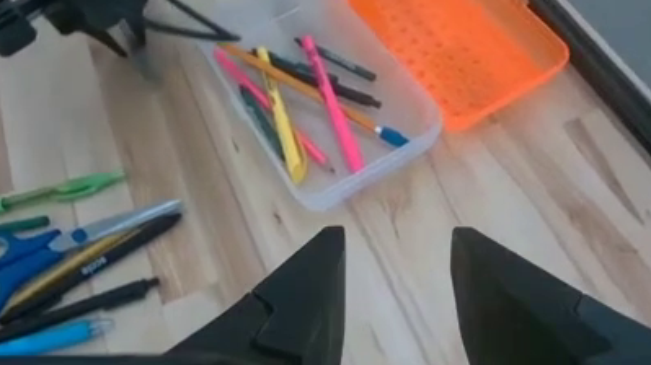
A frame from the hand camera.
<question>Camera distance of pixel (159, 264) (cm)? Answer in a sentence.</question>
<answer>From where the picture was taken, pixel (159, 264) is about 41.0 centimetres away.</answer>
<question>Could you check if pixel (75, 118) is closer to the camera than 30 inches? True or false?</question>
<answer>true</answer>
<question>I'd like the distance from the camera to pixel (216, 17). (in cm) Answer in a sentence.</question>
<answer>Along the camera's viewing axis, pixel (216, 17) is 52.3 centimetres out.</answer>
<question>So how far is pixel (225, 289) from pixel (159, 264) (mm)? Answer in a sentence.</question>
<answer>The straight-line distance between pixel (225, 289) and pixel (159, 264) is 56 millimetres.</answer>
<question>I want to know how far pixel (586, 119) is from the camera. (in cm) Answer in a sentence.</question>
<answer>Relative to the camera, pixel (586, 119) sits at a depth of 44.5 centimetres.</answer>
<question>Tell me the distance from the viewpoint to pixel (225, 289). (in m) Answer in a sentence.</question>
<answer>The camera is separated from pixel (225, 289) by 0.398 metres.</answer>
